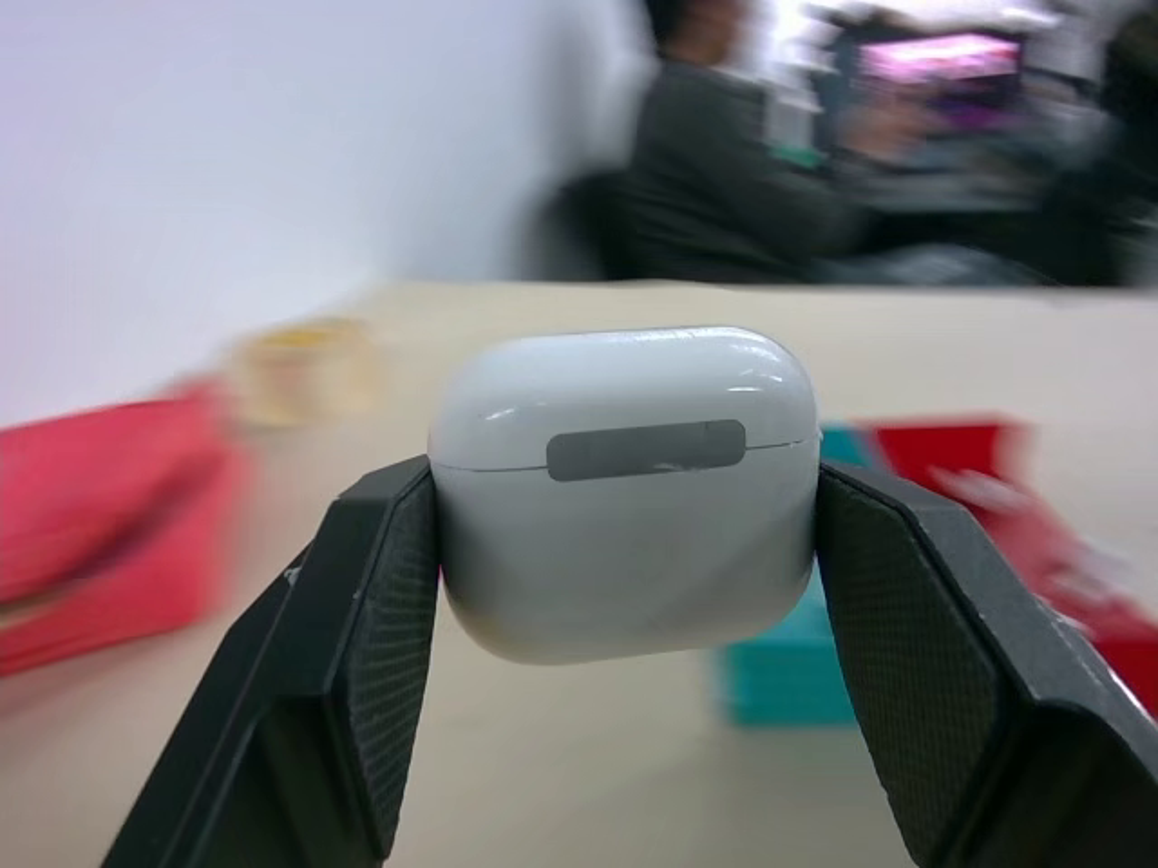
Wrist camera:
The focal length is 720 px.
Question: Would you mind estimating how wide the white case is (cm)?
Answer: Approximately 4.9cm.

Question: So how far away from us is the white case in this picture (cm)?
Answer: 8.8cm, roughly.

